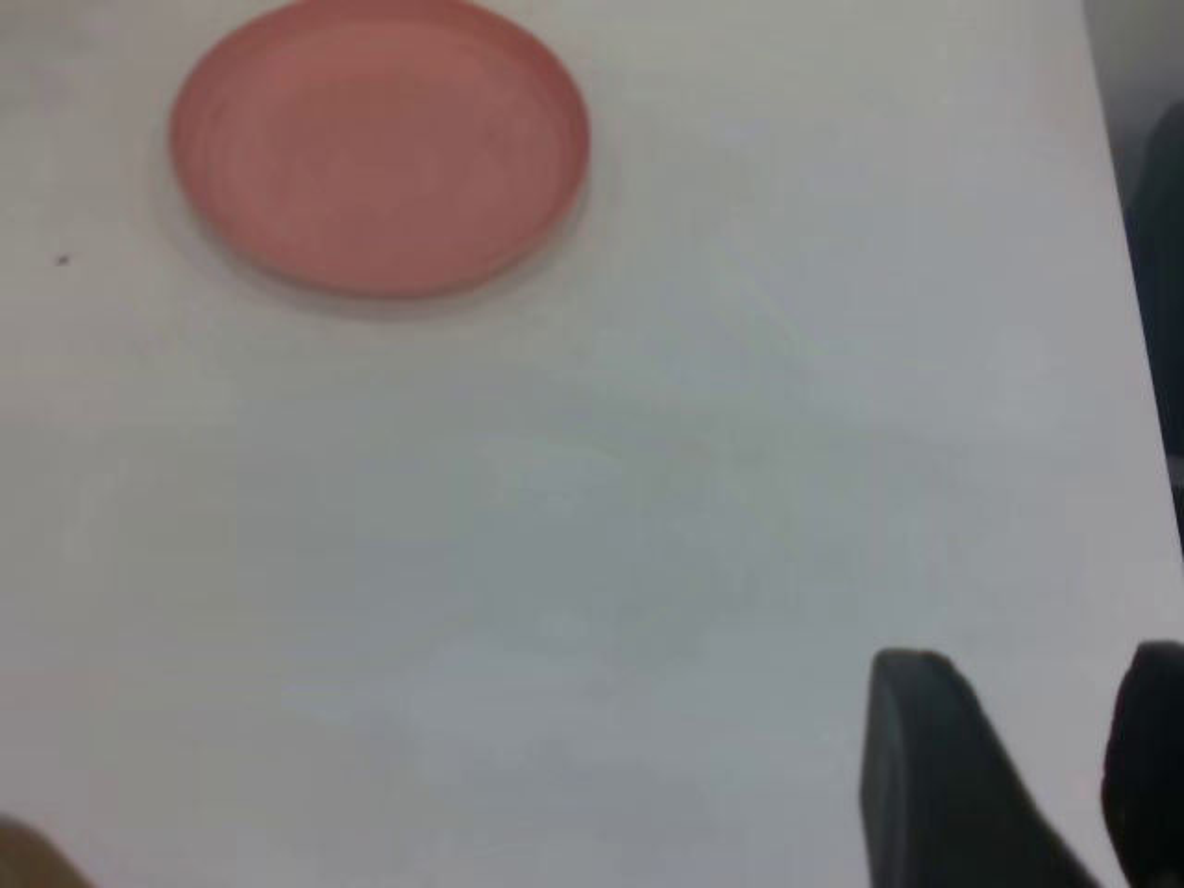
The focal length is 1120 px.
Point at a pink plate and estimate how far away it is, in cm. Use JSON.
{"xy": [380, 145], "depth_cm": 57.4}
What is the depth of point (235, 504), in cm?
46.9
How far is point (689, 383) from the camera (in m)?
0.516
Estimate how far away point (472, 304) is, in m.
0.532
